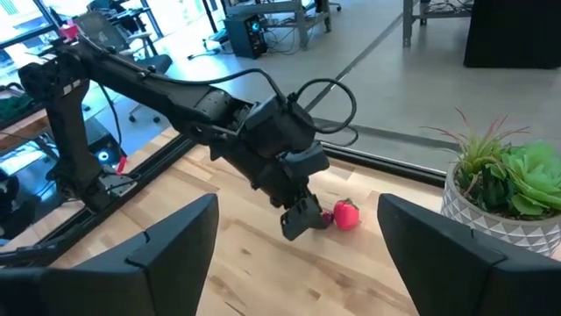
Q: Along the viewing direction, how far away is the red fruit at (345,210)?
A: 18.9 inches
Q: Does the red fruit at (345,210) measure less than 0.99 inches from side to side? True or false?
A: False
